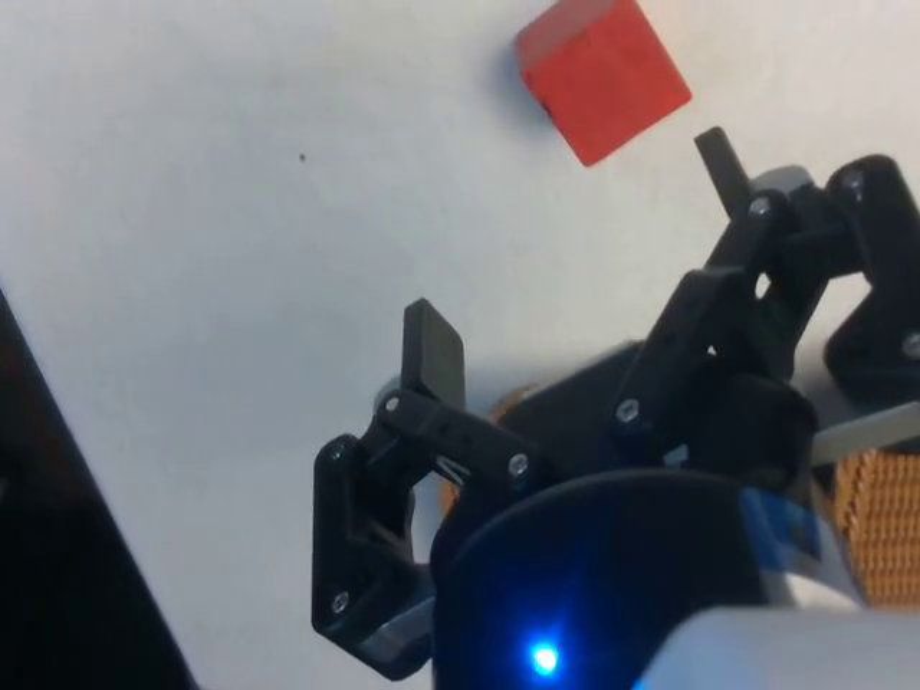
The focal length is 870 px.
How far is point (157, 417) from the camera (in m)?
0.499
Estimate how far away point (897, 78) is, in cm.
37.8
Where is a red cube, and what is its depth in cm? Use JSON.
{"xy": [598, 68], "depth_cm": 32.5}
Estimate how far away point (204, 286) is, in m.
0.447
